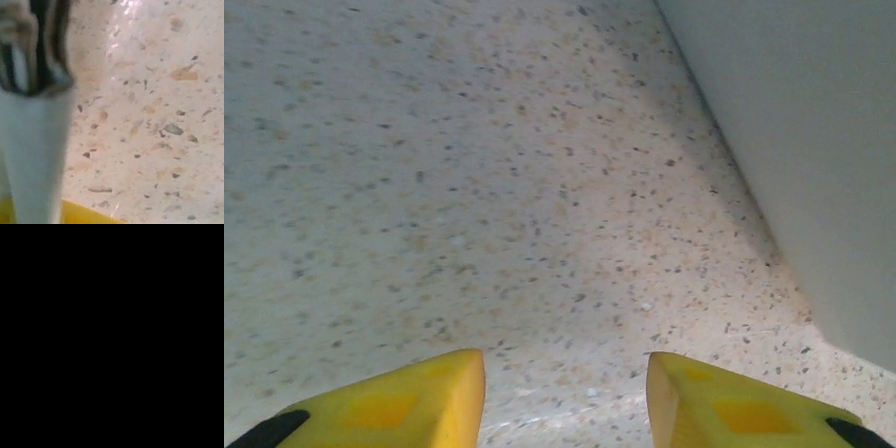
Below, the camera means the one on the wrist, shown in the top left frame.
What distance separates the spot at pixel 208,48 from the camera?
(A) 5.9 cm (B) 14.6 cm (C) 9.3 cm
(C) 9.3 cm
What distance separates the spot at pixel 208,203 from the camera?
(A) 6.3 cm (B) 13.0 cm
(B) 13.0 cm
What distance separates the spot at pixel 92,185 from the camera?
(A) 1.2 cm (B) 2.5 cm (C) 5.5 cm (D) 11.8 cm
(D) 11.8 cm
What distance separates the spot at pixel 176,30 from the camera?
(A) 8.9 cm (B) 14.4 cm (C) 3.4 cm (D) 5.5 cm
(A) 8.9 cm
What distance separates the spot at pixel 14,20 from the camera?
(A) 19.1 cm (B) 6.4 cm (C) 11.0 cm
(B) 6.4 cm
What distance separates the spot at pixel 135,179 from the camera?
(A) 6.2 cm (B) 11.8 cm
(B) 11.8 cm
